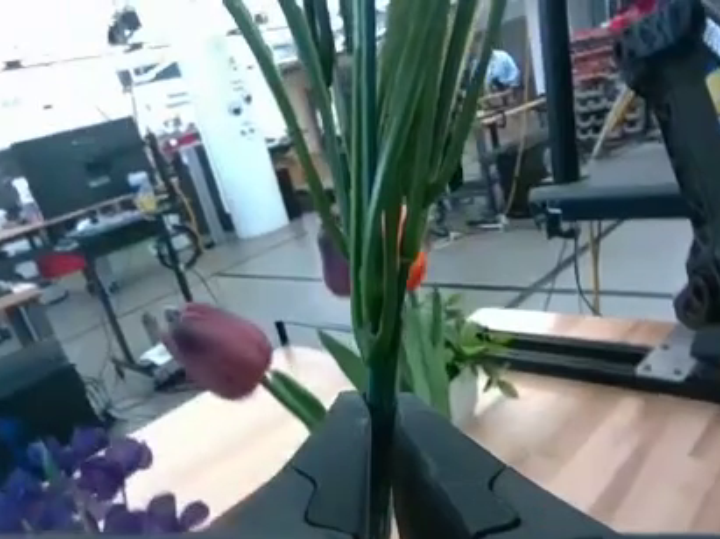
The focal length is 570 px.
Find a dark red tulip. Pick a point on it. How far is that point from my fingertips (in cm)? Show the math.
Where the fingertips would meet: pixel (379, 419), depth ~ 11.0 cm
Dark red tulip: pixel (214, 342), depth ~ 24.6 cm
Forward = object depth - fingertip depth = 24.6 - 11.0 = 13.6 cm
Right of the fingertips ~ -5.9 cm
Down from the fingertips ~ -1.0 cm
Total distance = sqrt(forward**2 + right**2 + down**2) = sqrt(13.6**2 + (-5.9)**2 + (-1.0)**2) = 14.9 cm
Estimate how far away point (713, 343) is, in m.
0.565
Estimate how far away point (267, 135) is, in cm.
538.9
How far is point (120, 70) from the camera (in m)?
4.916
